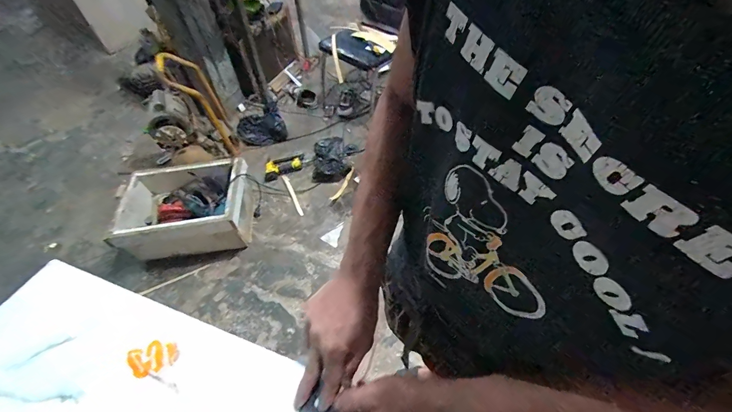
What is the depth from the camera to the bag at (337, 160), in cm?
187.7
